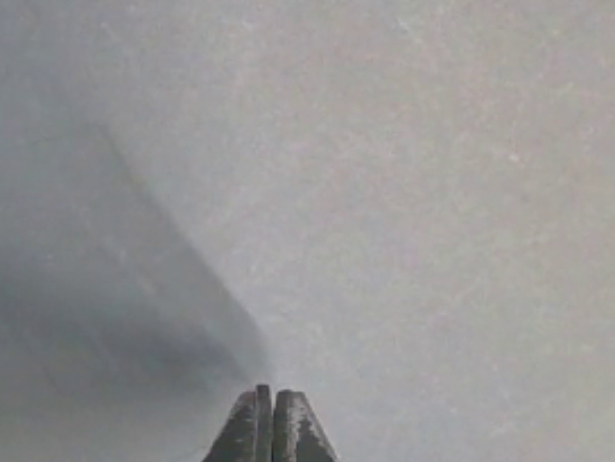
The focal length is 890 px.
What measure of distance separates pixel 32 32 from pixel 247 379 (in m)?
0.070

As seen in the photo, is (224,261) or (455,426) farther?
(455,426)

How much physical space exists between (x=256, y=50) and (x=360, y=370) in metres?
0.064

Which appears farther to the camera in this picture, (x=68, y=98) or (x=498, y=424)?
(x=498, y=424)

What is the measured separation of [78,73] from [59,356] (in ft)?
0.157

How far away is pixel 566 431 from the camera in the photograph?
0.189 meters

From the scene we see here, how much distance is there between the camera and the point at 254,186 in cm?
14.9

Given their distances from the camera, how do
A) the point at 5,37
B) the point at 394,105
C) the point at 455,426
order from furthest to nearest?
the point at 455,426 > the point at 394,105 > the point at 5,37

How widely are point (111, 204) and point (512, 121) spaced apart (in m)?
0.071

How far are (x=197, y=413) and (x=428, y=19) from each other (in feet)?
0.262

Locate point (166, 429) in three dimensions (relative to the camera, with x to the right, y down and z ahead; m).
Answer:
(-0.026, 0.037, 0.160)

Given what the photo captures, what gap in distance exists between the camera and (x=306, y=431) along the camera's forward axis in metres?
0.122

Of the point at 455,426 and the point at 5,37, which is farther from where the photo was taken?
the point at 455,426

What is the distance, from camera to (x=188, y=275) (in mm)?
151

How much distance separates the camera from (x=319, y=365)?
16.5 cm

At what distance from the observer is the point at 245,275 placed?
15.4 cm

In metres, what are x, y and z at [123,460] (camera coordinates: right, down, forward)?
(-0.034, 0.043, 0.160)

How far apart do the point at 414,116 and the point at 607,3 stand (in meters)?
0.038

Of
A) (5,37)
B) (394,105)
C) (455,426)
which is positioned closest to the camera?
(5,37)

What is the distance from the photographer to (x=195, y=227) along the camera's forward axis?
0.488ft

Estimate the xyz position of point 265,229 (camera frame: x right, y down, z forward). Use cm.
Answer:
(-0.7, 0.0, 15.3)

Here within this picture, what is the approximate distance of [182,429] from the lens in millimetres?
161

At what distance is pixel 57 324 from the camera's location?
0.147 meters
